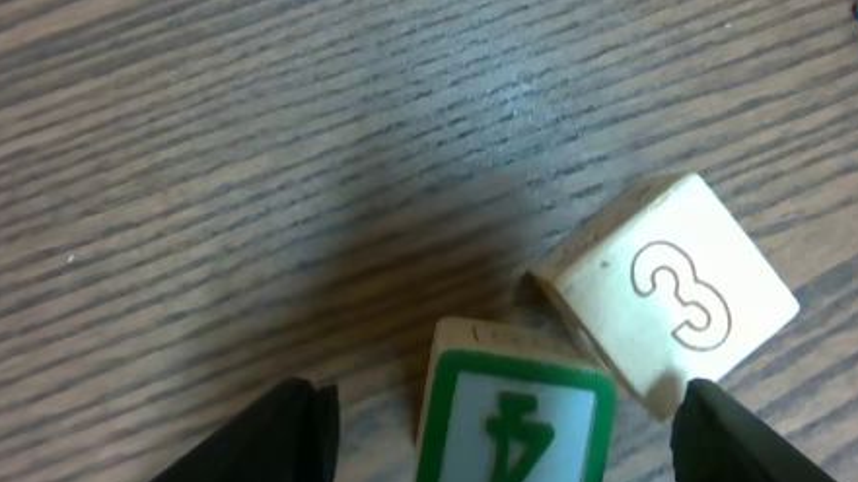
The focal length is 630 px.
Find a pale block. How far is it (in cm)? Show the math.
Location: (662, 284)
Opposite edges: (593, 348), (742, 230)
Span in the image = sqrt((742 - 593)**2 + (348 - 230)**2) = 190 px
Actual span ~ 3.1 cm
Depth = focal length * actual span / span in the image = 630 * 3.1 / 190 = 10.3 cm
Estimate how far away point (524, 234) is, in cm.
13.1
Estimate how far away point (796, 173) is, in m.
0.13
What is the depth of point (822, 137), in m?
0.14
